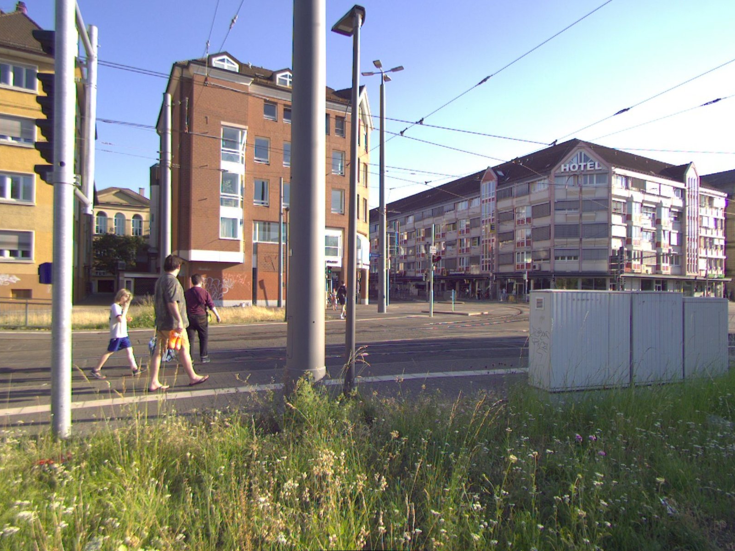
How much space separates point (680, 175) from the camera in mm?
65196

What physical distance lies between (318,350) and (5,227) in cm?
2700

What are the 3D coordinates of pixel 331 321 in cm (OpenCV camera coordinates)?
(-137, 168, 1712)

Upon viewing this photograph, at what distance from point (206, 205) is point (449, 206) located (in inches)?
2079

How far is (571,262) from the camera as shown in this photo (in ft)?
189

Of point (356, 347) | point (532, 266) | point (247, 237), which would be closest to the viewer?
point (356, 347)

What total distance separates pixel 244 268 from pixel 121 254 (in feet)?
181

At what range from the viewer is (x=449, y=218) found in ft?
257

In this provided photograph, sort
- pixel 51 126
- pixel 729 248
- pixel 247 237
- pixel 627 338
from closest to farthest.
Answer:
pixel 51 126 < pixel 627 338 < pixel 247 237 < pixel 729 248

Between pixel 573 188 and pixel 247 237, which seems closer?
pixel 247 237

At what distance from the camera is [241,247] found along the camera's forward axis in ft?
114

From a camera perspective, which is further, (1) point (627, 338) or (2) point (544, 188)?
(2) point (544, 188)

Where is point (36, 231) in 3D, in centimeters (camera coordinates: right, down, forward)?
(-2014, -256, 2737)

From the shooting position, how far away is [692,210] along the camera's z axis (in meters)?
66.6

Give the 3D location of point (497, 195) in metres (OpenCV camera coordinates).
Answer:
(19.32, -11.39, 67.44)

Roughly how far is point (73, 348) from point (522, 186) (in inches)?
2417

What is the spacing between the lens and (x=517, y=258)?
63.5m

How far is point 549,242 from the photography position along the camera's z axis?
191 ft

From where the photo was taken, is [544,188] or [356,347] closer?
[356,347]

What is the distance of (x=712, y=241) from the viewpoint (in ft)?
231

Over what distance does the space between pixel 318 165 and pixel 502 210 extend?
66.0 meters

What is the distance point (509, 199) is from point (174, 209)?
156 ft

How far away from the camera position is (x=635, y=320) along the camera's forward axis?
5.42 m
